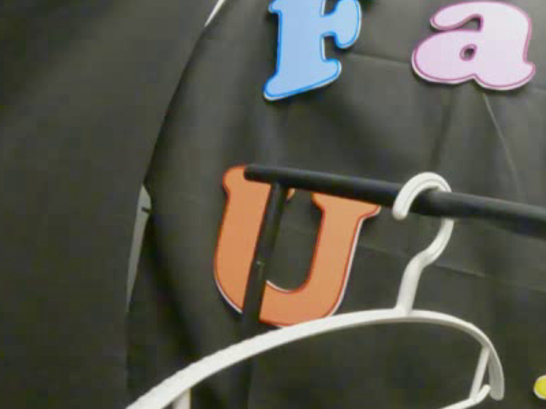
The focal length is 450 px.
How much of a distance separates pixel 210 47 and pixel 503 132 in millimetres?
647

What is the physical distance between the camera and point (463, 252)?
1.999ft

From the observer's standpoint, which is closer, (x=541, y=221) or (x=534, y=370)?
(x=541, y=221)

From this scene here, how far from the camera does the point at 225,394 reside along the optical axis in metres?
0.794

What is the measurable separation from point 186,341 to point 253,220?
1.039ft

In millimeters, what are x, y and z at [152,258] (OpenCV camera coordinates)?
(-264, 112, 904)

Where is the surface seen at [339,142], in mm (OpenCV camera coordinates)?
(111, -121, 767)

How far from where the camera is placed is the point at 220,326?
0.817 meters

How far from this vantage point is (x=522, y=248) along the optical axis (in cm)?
56.7

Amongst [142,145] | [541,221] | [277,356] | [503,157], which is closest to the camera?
[541,221]

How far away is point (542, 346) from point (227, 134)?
2.327 ft

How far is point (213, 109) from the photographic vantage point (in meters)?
0.883

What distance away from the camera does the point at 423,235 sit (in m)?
0.649

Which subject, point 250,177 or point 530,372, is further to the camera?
point 530,372

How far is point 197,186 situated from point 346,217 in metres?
0.326

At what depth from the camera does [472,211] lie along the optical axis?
0.664ft

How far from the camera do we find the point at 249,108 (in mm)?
865

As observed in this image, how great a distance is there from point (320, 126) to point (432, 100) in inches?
8.02

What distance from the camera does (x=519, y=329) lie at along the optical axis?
55.3 centimetres

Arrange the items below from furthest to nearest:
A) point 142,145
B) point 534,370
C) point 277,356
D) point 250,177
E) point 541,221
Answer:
point 142,145
point 277,356
point 534,370
point 250,177
point 541,221

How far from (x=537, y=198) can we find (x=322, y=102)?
0.426 metres

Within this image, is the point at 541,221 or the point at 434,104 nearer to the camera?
the point at 541,221

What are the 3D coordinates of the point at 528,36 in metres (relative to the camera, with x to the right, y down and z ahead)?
(0.410, -0.361, 0.644)
